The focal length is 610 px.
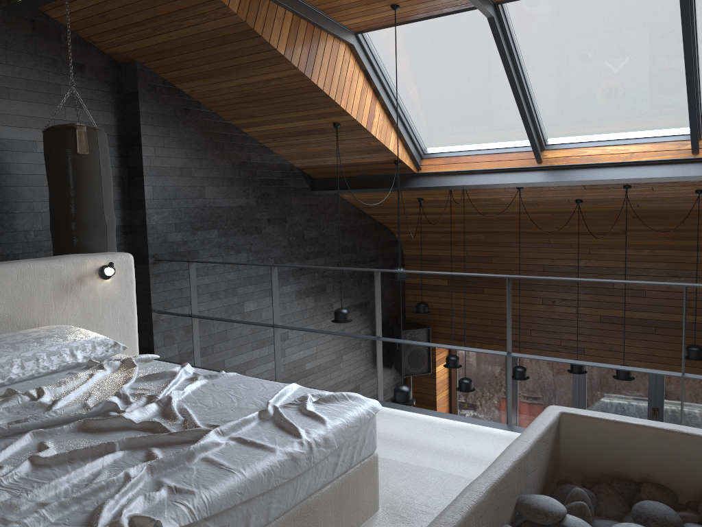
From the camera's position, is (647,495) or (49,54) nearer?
(647,495)

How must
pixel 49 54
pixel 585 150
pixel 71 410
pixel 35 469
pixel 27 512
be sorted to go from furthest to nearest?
pixel 585 150 → pixel 49 54 → pixel 71 410 → pixel 35 469 → pixel 27 512

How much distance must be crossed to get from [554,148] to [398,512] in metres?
4.40

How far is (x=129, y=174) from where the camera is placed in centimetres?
539

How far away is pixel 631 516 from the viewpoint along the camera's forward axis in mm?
1893

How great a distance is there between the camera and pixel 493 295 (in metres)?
8.51

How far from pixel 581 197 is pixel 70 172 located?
486 centimetres

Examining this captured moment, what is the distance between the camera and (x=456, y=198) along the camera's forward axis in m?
7.10

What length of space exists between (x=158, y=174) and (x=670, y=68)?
434 centimetres

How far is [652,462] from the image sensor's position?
6.86ft

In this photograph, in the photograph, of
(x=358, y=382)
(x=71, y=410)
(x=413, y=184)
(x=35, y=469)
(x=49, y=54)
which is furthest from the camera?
(x=358, y=382)

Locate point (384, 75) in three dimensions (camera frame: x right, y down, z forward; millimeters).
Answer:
(318, -1783, 5819)

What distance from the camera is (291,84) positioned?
5.13 metres

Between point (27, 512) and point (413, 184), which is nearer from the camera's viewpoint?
point (27, 512)

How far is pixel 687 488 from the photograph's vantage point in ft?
6.68

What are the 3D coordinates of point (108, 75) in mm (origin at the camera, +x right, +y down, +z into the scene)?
(-2078, -1603, 5213)

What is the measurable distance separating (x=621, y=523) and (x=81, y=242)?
3.65 m

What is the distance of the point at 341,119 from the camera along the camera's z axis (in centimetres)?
561

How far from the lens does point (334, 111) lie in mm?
5470

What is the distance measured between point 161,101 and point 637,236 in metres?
5.46

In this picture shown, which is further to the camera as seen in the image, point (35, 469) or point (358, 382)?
point (358, 382)

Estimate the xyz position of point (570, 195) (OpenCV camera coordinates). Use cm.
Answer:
(230, -70, 637)
